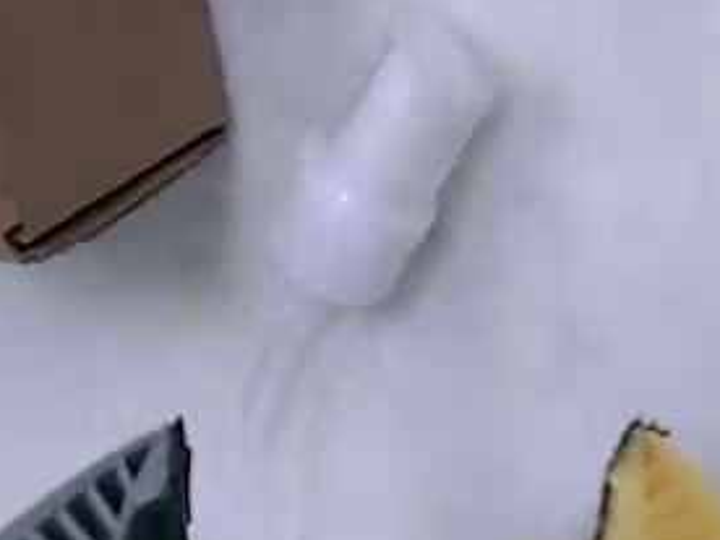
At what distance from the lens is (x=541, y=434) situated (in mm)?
201

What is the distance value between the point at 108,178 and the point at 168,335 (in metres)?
0.075

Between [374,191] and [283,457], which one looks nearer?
[374,191]

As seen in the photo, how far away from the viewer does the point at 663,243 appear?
17.4cm

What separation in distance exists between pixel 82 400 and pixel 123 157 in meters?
0.112

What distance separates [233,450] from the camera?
0.820 ft

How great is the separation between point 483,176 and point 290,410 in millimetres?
73

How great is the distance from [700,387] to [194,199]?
0.098 meters

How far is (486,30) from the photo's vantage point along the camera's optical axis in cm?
17.4

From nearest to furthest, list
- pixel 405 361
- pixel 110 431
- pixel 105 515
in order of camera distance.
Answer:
pixel 105 515
pixel 405 361
pixel 110 431

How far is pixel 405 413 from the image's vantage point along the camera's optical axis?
0.217m

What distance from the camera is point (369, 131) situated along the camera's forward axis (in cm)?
18.4

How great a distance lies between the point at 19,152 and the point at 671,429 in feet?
0.352

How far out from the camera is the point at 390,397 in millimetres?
217

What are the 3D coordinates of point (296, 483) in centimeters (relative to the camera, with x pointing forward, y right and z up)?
(24.4, -1.3, -4.5)

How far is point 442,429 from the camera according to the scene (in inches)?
8.41

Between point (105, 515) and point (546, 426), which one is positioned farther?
point (546, 426)

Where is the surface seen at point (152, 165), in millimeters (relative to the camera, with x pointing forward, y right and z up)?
(188, -33, 17)

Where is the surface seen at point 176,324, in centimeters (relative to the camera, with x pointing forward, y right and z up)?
(24.2, -3.8, -1.1)

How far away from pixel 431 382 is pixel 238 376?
47 millimetres

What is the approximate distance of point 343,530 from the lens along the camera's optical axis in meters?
0.242

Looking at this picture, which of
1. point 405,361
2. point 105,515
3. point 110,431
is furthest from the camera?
point 110,431
